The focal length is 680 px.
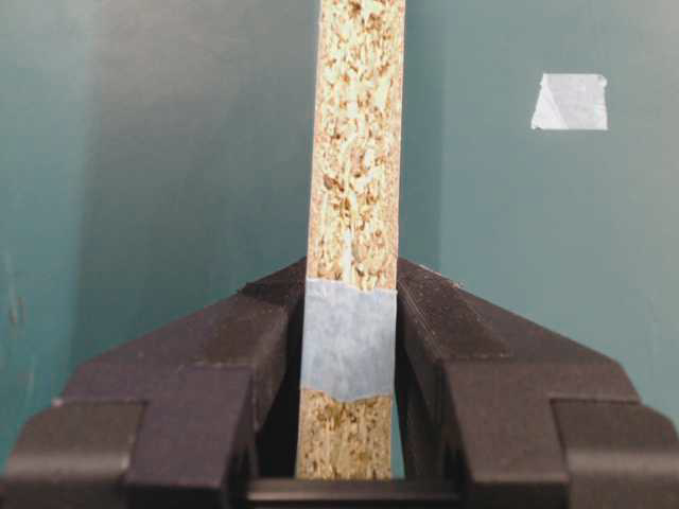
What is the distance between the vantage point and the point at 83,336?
0.175m

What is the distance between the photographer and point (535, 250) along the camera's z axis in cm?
18.9

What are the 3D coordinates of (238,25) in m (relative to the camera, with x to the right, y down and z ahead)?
(-0.025, -0.064, 0.192)

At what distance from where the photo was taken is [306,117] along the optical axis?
190mm

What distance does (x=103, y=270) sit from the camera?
17.8cm

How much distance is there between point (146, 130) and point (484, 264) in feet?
0.328

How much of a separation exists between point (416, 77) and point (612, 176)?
64 mm

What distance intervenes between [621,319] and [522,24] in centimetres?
9.1

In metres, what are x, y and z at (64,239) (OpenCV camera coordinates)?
(-0.069, -0.003, 0.178)

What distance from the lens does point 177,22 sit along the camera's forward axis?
0.626 feet

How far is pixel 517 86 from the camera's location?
197 mm

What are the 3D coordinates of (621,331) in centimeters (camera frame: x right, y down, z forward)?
(8.2, 2.3, 18.8)

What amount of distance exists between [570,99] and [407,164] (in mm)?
54

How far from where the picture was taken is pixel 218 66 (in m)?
0.190

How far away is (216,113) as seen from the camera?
7.38 inches

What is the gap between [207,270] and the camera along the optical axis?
0.590 ft

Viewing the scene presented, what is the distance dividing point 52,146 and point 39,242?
2.6 centimetres

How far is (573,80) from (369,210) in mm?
115
